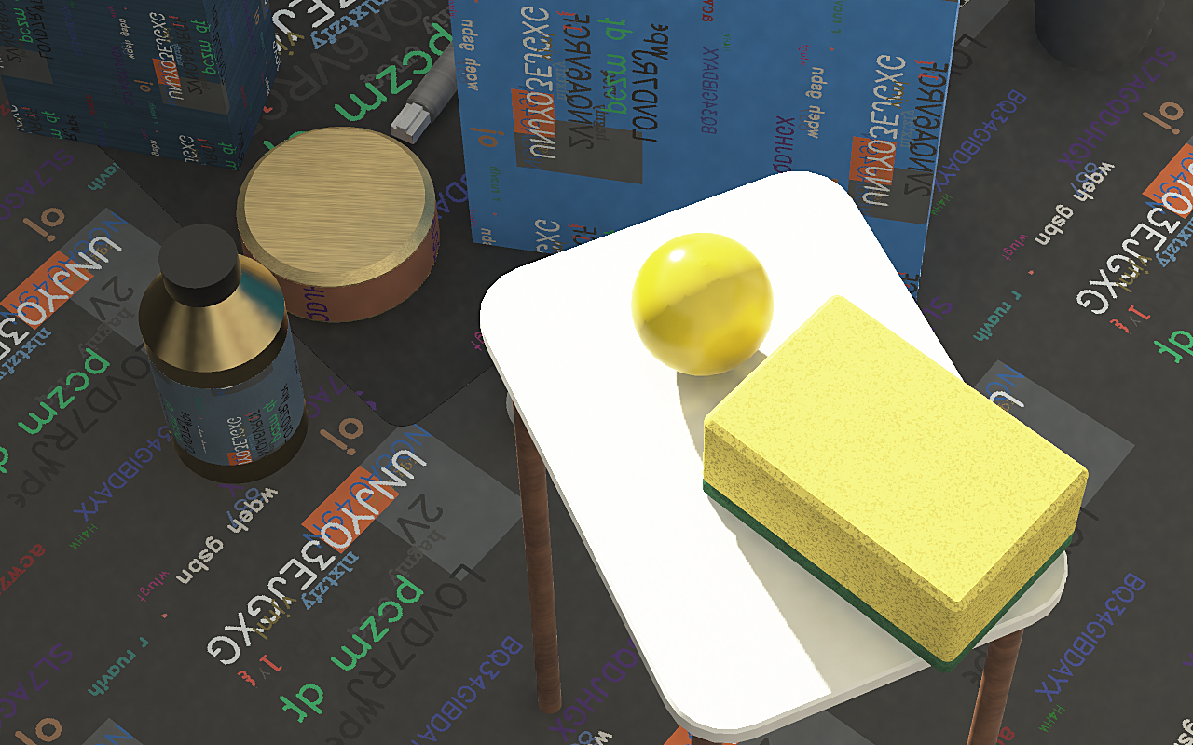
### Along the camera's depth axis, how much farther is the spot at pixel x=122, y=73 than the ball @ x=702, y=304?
37.6 centimetres

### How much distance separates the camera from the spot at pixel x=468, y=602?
108.2 centimetres

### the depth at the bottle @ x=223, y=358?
104.2 centimetres

